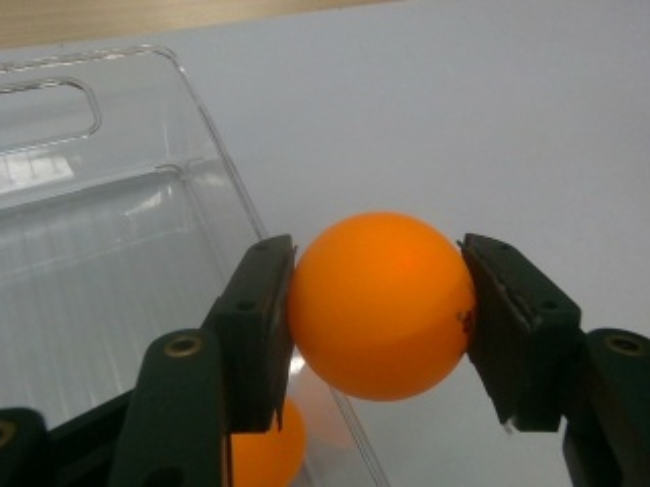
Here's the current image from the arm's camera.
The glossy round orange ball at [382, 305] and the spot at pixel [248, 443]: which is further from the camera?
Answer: the spot at pixel [248, 443]
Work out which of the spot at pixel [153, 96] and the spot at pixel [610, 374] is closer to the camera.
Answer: the spot at pixel [610, 374]
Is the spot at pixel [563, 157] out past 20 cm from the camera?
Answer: yes
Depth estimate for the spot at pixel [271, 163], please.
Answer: 26.3 cm
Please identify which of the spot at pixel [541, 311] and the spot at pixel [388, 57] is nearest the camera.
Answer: the spot at pixel [541, 311]
